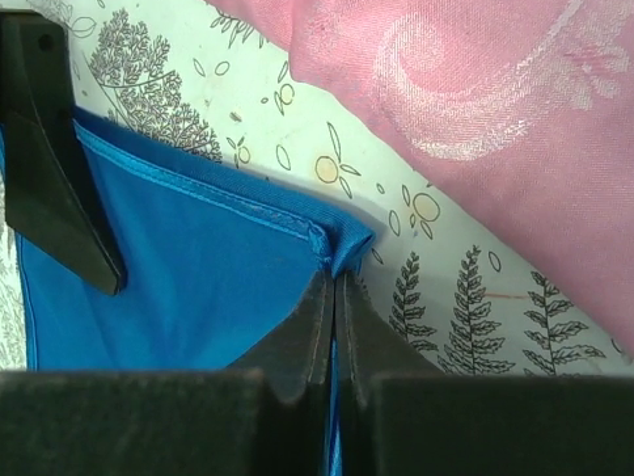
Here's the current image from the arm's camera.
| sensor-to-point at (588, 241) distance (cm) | 10.3 |
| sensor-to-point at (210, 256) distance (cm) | 19.2 |
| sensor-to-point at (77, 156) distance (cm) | 22.9 |
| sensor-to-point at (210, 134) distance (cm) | 18.2 |
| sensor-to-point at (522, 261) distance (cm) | 12.0 |
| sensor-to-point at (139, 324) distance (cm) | 23.5 |
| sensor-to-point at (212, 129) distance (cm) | 18.0 |
